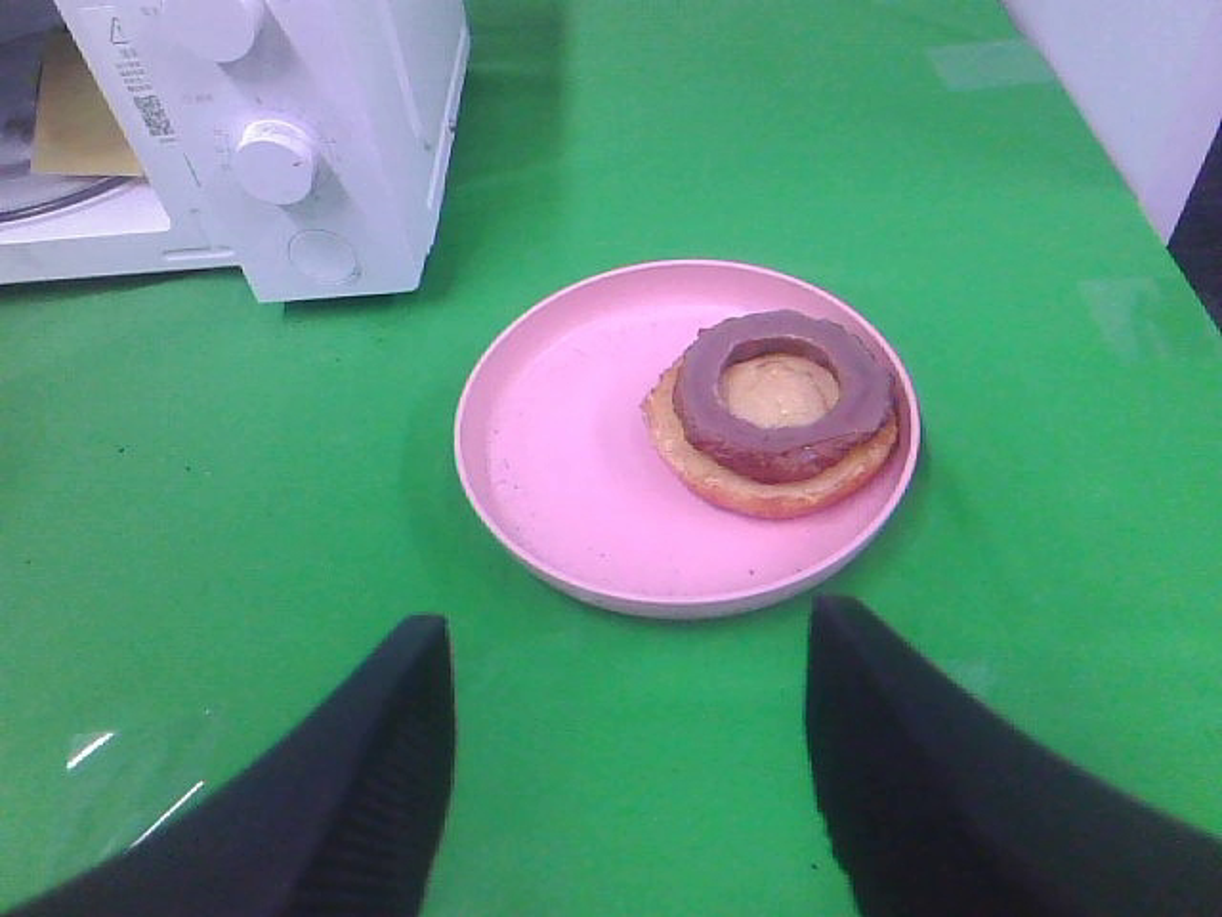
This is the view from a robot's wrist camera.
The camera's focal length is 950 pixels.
The pink plate at (566,478) — how wide is it in reality? (in mm) A rough figure will do. 212 mm, roughly.
At what distance from the camera does the microwave at (287,125) appear? (in mm) A rough figure will do. 440 mm from the camera.
What's the as-the-crow-flies distance from the pink plate at (566,478) to the microwave at (287,125)? (in mm) A rough figure will do. Close to 206 mm.
How far does the pink plate at (566,478) lie from the point of view of this shot? (in mm) A rough figure will do. Approximately 454 mm.
